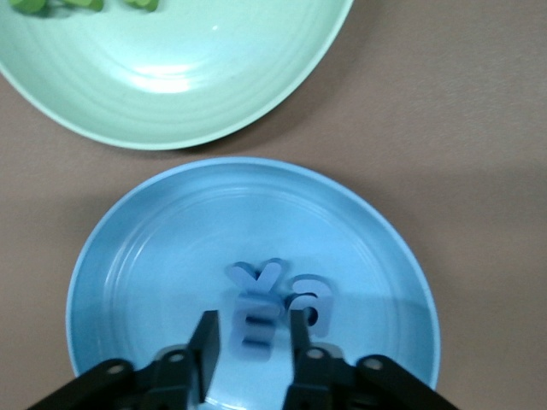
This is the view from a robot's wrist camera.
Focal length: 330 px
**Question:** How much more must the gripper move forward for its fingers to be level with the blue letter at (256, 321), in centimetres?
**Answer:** approx. 2.3 cm

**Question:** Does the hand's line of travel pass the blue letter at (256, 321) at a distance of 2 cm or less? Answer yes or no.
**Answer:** yes

